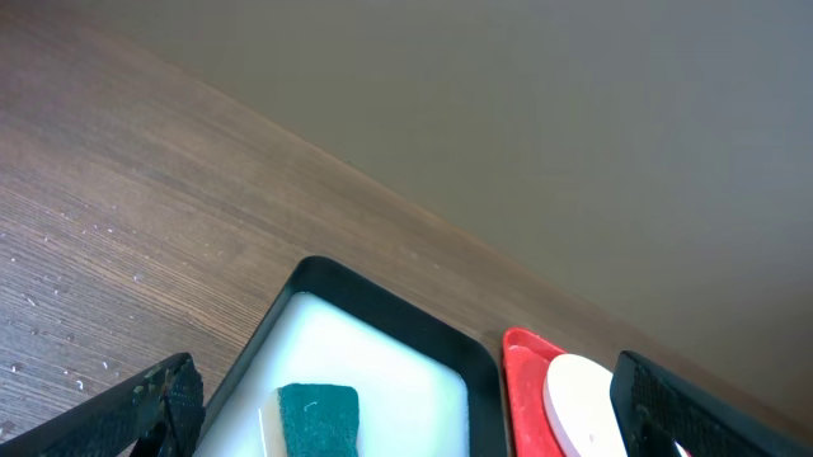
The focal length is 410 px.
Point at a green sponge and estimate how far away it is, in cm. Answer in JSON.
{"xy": [309, 414], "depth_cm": 24.1}
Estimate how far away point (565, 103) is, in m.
0.55
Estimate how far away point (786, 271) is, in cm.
65.4
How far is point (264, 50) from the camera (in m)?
0.53
